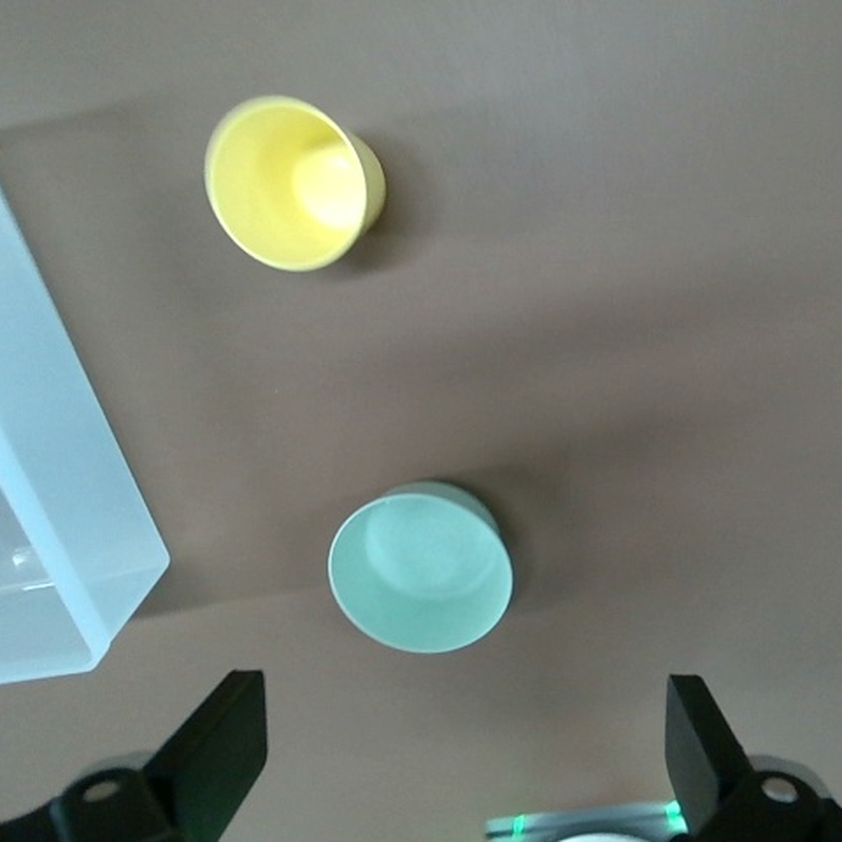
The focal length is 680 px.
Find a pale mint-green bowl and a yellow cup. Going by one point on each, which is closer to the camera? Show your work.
Pale mint-green bowl: at (418, 572), depth ~ 48.7 cm
Yellow cup: at (292, 181), depth ~ 36.9 cm
Compare the depths: 36.9 < 48.7
Closer to the camera: yellow cup
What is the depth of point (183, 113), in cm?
37.9
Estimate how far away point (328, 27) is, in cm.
35.7
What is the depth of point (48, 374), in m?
0.41
